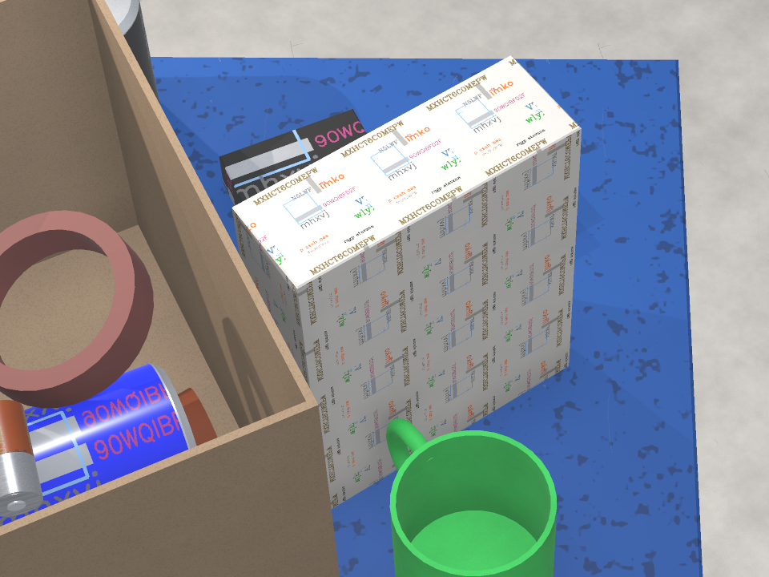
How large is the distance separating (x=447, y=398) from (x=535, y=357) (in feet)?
0.198

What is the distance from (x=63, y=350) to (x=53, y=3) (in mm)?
220

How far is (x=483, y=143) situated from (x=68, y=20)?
0.244 metres

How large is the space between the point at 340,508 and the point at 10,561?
0.892 ft

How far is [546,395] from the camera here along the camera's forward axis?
3.963ft

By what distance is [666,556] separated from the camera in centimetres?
114.6

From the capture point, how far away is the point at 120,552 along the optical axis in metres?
0.973

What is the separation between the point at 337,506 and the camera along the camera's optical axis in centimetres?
117.2

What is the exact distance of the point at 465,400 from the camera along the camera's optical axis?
1.173 meters

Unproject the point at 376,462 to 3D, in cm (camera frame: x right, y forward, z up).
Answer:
(-0.4, 116.3, -9.4)

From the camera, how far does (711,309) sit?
2.277m

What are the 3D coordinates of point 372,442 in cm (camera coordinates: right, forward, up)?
(-0.6, 114.5, -8.3)

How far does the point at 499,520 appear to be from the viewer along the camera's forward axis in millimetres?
1158

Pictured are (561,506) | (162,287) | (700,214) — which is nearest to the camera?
(561,506)

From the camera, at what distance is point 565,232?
3.632 feet

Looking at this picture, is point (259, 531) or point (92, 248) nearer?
point (259, 531)

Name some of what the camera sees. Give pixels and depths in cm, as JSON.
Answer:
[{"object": "mug", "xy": [469, 506], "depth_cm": 115.9}]

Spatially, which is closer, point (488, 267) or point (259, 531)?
point (259, 531)
